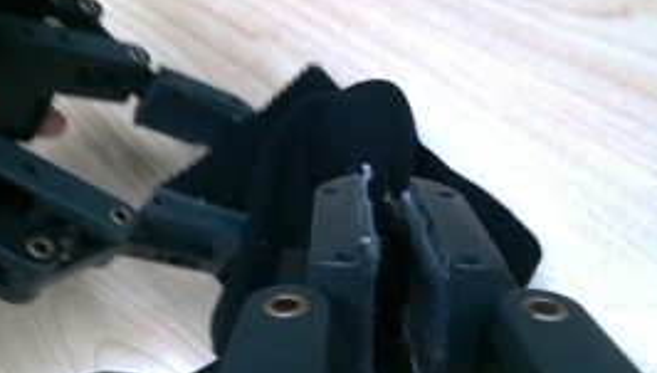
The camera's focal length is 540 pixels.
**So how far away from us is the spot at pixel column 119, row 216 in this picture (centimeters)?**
14.3

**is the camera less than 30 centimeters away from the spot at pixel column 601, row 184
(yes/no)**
yes

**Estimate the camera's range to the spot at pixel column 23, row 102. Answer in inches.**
6.5

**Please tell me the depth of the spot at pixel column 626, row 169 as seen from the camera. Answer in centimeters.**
17.7

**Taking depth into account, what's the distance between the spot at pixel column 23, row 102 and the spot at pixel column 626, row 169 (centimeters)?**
19.4

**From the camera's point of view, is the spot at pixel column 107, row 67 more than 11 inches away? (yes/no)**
no

